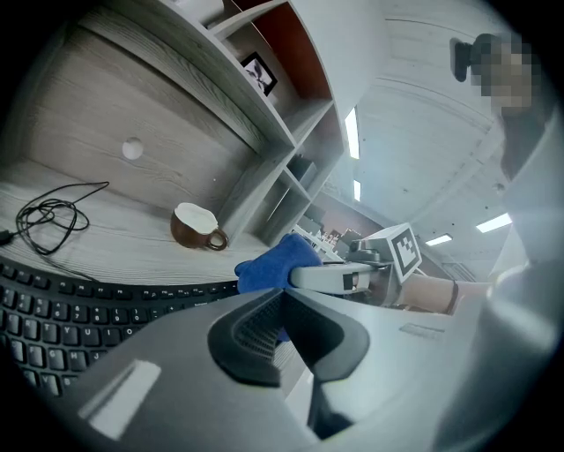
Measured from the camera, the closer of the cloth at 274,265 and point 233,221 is the cloth at 274,265.
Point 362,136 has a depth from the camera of 209 cm.
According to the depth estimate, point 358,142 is 180 cm from the camera.
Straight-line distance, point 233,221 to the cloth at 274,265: 26 cm.
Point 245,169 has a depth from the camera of 41 cm.
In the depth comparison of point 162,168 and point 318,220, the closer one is point 162,168.
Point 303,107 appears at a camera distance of 36 cm.
